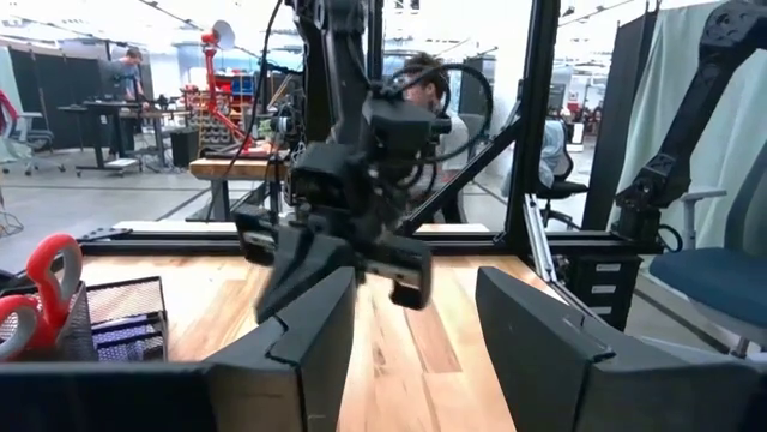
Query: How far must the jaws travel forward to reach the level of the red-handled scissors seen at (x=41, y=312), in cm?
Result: Something like 10.8 cm.
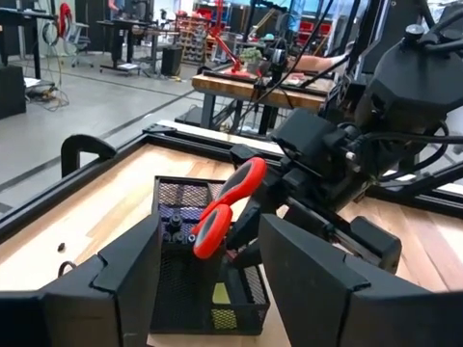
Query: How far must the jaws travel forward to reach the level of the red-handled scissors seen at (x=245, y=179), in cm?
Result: Something like 9.6 cm.
